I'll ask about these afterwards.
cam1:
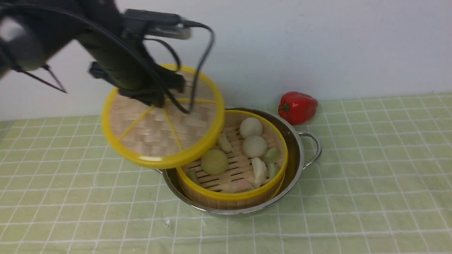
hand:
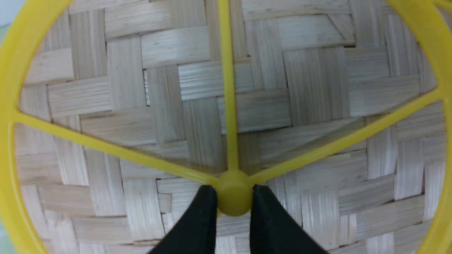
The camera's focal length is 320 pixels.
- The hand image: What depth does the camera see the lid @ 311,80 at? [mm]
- Roughly 128 mm
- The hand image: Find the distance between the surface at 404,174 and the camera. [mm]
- Roughly 139 mm
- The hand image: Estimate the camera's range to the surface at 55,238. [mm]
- Roughly 144 mm
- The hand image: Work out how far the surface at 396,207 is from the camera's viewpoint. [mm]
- Roughly 140 mm
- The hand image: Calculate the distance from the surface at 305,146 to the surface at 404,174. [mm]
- Roughly 46 mm
